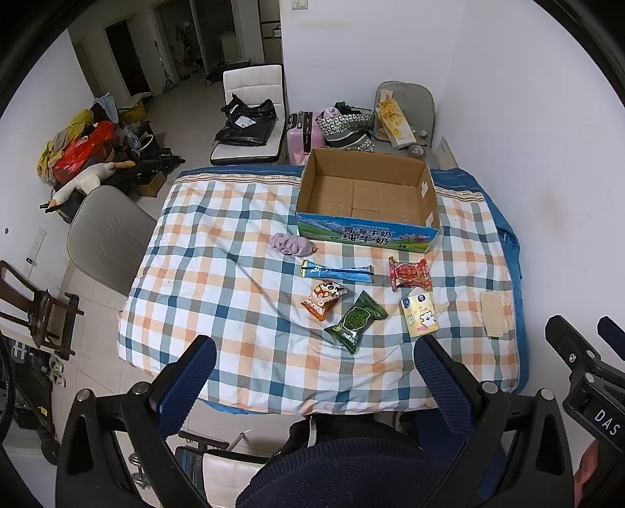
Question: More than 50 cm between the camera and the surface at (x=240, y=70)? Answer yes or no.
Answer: Yes

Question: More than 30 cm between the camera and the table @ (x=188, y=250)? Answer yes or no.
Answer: Yes

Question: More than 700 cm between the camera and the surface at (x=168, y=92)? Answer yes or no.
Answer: No

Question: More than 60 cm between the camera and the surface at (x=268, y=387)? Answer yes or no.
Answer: No

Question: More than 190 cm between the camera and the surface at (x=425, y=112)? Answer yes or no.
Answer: No

